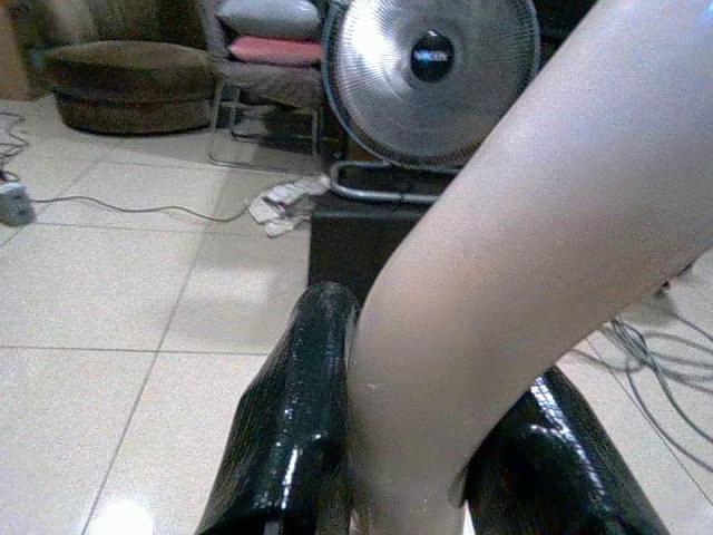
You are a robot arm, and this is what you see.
What's the depth of the point at (382, 447) in this frame, in m?
roughly 0.063 m
the point at (368, 97) further from lens than the point at (383, 400)
yes
For this photo, is the point at (368, 444) or the point at (386, 51) closer to the camera?
the point at (368, 444)
How far into the scene is the point at (137, 397), counting from the camera, in m?
roughly 0.843 m
how far is the point at (383, 400) from the point at (137, 397) in real life
Report lengths in m.
roughly 0.915 m
What depth does the camera see the point at (387, 20) at, in m?
roughly 0.876 m
What is the distance between the point at (387, 20) and the point at (368, 97), measured point to point, in m?
roughly 0.147 m
